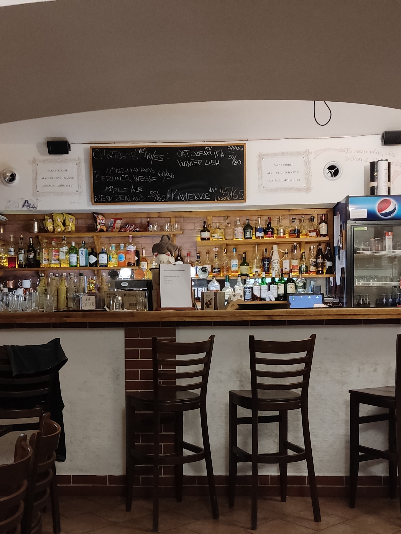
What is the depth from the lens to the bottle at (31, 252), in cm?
649.3
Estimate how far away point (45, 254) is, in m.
6.44
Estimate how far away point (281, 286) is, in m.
5.83
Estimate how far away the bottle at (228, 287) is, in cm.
582.0
